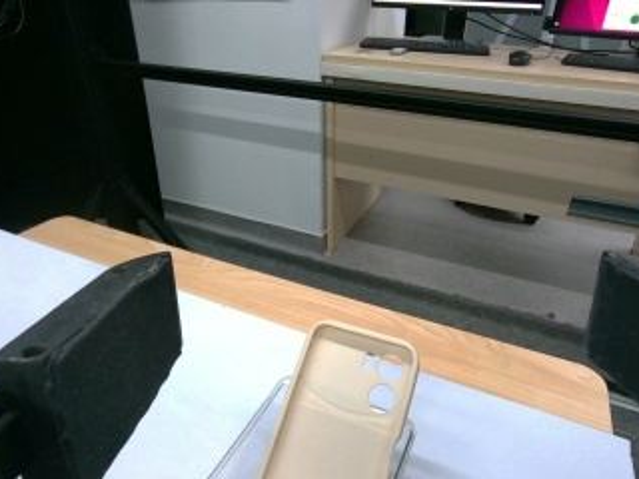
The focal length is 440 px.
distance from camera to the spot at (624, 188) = 3.8 ft
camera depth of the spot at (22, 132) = 4.6 ft
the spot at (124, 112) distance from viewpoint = 5.0 ft
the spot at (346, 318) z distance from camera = 1.7 ft
